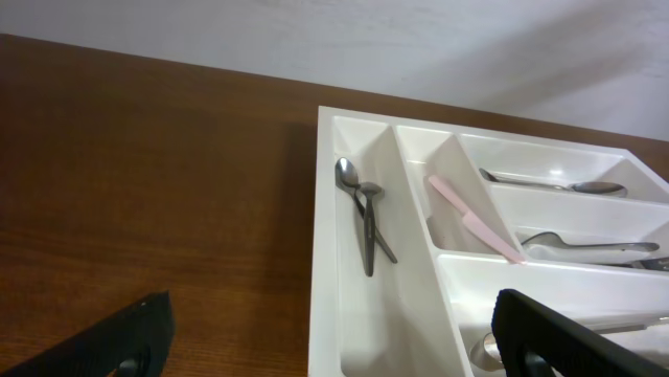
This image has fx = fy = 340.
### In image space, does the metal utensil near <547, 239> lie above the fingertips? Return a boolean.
True

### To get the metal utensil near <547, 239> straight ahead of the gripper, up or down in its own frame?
Down

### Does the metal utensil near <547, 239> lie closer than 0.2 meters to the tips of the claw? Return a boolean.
False

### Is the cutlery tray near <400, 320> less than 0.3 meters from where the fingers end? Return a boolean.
True

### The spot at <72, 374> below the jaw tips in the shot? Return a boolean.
True

